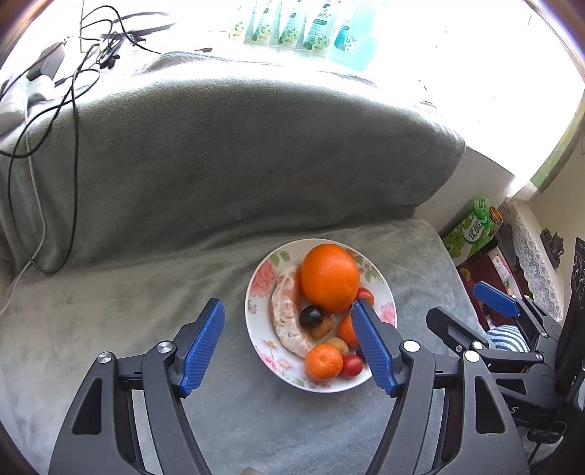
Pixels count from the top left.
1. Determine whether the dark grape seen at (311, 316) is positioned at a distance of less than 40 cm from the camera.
yes
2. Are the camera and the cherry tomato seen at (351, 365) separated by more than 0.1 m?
yes
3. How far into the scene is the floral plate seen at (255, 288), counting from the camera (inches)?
9.1
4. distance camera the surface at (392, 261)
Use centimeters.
32.9
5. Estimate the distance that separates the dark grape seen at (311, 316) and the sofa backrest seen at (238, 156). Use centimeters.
17.2
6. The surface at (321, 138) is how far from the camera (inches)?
8.5
